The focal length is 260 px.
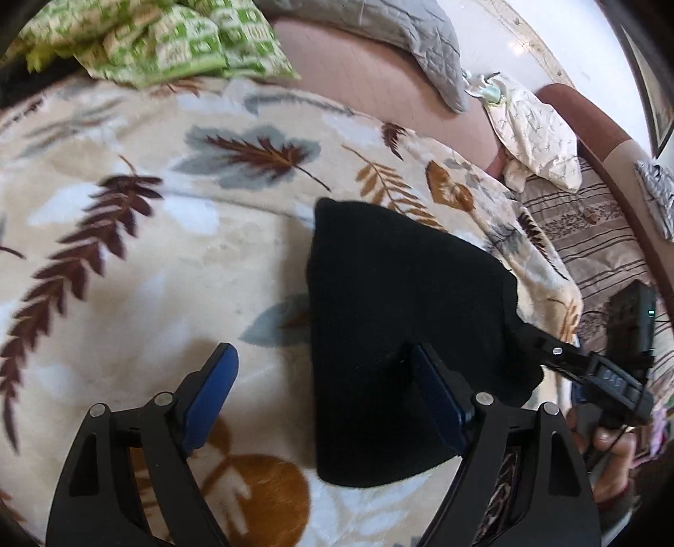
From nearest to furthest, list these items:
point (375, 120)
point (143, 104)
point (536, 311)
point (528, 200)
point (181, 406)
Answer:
point (181, 406)
point (143, 104)
point (536, 311)
point (375, 120)
point (528, 200)

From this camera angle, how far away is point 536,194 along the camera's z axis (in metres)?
0.508

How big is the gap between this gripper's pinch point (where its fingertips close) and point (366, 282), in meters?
0.040

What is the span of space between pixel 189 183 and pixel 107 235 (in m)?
0.077

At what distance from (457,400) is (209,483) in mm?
116

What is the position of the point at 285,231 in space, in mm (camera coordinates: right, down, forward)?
(-29, -33, 190)

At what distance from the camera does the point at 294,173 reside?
23.5 cm

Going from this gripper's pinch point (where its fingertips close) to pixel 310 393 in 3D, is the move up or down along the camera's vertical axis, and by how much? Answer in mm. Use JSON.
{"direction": "down", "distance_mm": 32}

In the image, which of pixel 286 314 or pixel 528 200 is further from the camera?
pixel 528 200

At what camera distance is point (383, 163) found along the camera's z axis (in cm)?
32.4

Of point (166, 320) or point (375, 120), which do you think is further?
point (375, 120)

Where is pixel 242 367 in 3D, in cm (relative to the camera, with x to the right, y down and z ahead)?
(-4.4, 5.0, 12.8)

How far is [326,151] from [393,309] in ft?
0.728

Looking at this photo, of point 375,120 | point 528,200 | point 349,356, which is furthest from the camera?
point 528,200

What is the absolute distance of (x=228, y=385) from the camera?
0.102m

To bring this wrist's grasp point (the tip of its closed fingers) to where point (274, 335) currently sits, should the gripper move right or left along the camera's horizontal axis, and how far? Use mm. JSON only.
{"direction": "left", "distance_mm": 28}

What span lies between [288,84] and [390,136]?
22.2 cm

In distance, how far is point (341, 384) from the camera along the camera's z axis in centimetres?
11.5

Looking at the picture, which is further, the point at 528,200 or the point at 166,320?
the point at 528,200

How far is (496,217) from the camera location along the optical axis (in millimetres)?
386

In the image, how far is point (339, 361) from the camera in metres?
0.121

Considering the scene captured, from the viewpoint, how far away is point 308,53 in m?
0.363

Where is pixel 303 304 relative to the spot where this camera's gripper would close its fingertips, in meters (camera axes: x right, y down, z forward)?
(-0.013, -0.016, 0.035)

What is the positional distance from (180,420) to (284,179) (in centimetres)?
21.1

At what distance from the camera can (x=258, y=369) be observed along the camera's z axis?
0.430 feet

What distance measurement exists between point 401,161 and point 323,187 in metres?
0.189

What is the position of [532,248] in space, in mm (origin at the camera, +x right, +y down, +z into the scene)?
(358, -46, 339)
